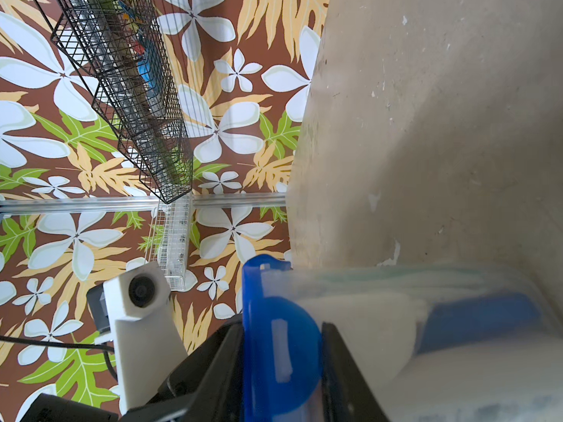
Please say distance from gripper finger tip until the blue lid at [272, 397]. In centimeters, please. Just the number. 1.9
